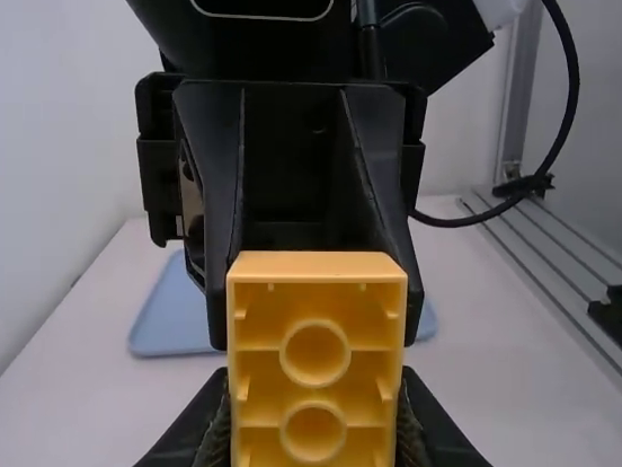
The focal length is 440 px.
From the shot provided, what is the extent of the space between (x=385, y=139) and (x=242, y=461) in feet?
0.28

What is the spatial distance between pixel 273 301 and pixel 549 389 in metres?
0.47

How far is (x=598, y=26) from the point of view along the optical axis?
71.6 centimetres

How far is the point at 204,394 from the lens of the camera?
78 millimetres

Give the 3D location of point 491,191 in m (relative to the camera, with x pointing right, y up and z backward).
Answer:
(0.350, 0.082, -0.856)

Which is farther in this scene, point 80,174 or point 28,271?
point 80,174

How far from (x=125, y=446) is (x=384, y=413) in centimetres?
41.5

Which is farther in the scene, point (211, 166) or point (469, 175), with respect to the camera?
point (469, 175)

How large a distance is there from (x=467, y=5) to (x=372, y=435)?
20.2 centimetres

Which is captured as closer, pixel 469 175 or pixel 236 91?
pixel 236 91

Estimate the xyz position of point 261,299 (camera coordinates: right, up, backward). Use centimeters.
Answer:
(-0.9, -1.2, -7.8)

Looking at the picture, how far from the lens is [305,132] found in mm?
146

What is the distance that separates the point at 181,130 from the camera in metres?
0.12

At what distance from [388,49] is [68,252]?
66.9cm

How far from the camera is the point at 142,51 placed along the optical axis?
30.68 inches

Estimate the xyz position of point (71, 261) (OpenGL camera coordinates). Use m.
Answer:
(-0.391, -0.045, -0.707)

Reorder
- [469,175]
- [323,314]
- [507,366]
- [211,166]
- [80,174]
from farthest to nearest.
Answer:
[469,175] → [80,174] → [507,366] → [211,166] → [323,314]

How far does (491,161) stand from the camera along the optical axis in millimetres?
894

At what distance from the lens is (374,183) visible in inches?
4.29

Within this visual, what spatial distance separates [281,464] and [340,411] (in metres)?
0.02

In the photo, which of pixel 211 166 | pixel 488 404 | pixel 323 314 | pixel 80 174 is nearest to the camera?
pixel 323 314

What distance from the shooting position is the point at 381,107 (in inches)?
5.23

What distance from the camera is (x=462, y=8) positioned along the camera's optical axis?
0.21 meters
